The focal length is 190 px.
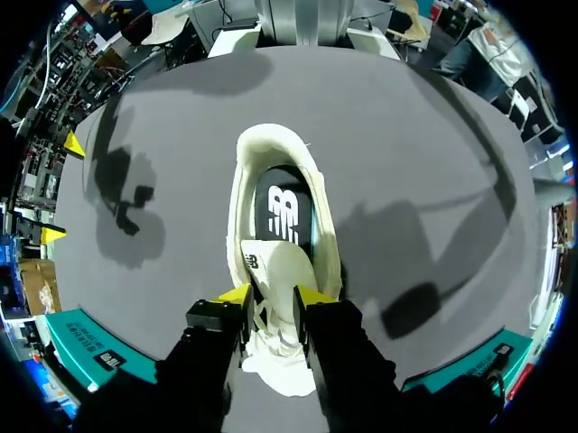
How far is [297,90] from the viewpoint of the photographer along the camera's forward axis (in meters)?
0.248

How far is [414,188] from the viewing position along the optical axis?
0.215 metres

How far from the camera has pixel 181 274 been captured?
0.751 feet

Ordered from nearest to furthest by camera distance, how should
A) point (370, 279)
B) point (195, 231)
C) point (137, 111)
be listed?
1. point (370, 279)
2. point (195, 231)
3. point (137, 111)

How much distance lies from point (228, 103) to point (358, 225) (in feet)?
0.861

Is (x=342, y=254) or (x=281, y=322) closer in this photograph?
(x=281, y=322)

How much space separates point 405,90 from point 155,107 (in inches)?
18.70

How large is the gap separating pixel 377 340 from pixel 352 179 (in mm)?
220

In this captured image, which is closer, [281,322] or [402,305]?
[281,322]

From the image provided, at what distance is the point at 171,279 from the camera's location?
230mm

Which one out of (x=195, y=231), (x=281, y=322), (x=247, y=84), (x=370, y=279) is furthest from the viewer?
(x=247, y=84)

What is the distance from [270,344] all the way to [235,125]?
271mm

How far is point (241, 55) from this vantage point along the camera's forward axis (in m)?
0.272

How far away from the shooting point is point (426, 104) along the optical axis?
22.7cm

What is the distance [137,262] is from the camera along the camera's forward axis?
238 millimetres

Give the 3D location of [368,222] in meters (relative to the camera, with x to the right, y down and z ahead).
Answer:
(0.104, 0.008, 0.216)

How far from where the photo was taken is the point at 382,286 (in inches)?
8.05

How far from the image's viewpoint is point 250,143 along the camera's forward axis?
0.122 meters

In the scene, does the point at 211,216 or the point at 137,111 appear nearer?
the point at 211,216

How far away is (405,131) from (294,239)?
0.236 m

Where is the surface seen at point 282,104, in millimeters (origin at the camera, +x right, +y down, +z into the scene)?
(0, -164, 247)

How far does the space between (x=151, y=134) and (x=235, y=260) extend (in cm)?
30.4

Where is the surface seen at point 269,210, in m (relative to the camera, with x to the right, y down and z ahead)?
(-0.013, -0.005, 0.189)
